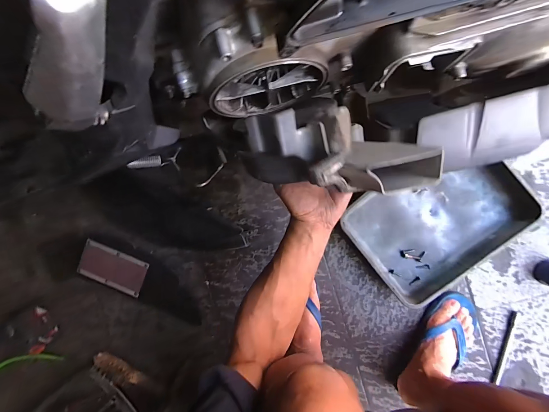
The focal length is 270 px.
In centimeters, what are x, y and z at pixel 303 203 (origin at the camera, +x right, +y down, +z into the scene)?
(4.0, -0.3, 37.5)

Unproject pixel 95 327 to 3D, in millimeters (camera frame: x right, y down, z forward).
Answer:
(-458, 312, 679)

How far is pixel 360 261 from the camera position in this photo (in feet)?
2.080

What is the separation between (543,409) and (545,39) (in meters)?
0.368

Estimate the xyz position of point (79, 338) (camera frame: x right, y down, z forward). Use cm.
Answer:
(-49.6, 33.6, 67.4)

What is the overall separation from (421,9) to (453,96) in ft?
0.739

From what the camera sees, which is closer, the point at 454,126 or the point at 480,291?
the point at 454,126

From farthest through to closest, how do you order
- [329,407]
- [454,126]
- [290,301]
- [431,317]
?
[431,317] > [290,301] > [454,126] > [329,407]

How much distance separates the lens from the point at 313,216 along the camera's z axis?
1.236ft

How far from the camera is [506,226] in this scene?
0.585 metres

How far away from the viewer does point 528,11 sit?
0.739 ft

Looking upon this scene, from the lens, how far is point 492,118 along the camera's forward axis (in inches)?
10.84

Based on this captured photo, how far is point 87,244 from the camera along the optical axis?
25.66 inches

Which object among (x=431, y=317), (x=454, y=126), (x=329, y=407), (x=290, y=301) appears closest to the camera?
(x=329, y=407)

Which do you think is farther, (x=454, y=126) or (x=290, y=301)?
(x=290, y=301)

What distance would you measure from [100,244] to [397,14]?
73.3cm

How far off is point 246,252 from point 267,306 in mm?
269

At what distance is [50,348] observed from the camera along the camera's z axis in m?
0.648

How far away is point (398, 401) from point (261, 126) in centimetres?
72.5

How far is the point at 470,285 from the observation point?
2.017ft

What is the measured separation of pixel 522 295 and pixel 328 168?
0.674 m

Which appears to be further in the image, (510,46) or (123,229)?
(123,229)

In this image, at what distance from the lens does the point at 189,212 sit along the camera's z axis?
628 mm
